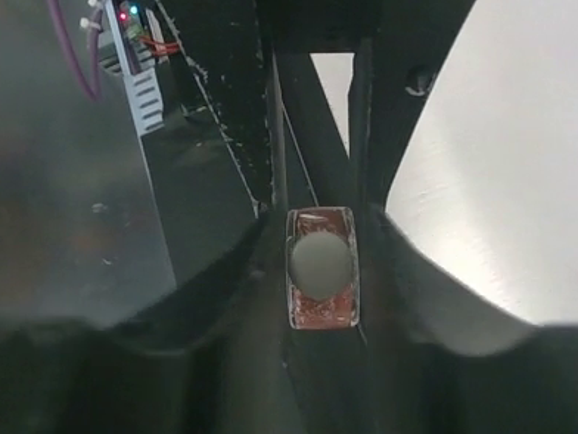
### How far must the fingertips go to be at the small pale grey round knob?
approx 1.4 cm

